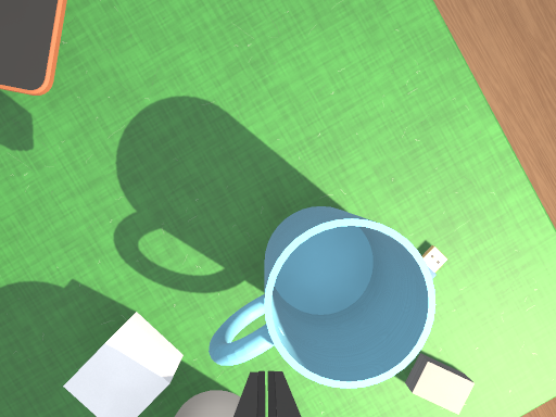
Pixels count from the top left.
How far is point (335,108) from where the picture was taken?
27.7cm.
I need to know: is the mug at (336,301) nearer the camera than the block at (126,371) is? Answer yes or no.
No.
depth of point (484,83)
110.3cm.
